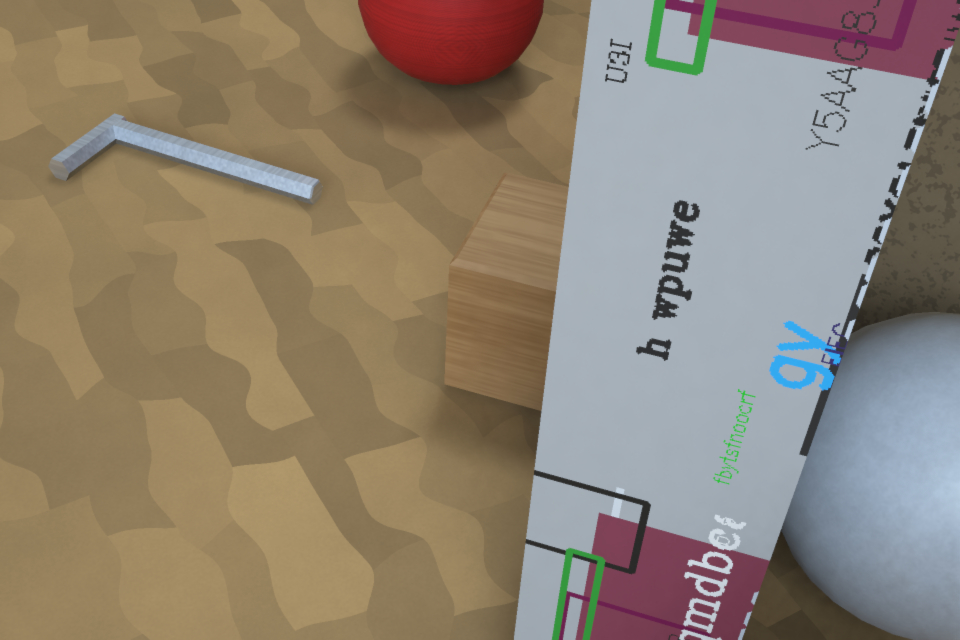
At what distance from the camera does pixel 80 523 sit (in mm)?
251

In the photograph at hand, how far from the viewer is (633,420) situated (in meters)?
0.162

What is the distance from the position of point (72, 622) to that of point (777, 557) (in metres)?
0.153

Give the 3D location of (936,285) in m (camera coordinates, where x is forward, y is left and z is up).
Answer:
(0.249, -0.101, 0.008)

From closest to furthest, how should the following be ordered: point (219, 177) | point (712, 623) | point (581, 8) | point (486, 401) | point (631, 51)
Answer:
1. point (631, 51)
2. point (712, 623)
3. point (486, 401)
4. point (219, 177)
5. point (581, 8)

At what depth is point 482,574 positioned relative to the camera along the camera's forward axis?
24.6 centimetres

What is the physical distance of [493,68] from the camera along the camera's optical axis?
390 millimetres

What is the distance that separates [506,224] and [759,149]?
5.81 inches

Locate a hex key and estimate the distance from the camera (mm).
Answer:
[182,155], 357 mm

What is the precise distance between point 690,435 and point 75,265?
218 millimetres

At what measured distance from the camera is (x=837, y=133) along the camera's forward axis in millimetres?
125

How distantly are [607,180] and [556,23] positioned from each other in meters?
0.329

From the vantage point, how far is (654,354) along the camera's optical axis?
15.3 cm

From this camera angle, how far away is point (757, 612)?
0.795ft

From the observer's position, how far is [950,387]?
0.204 meters

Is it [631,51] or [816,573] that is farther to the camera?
[816,573]

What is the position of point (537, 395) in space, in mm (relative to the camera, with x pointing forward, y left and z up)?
(280, -14, -19)
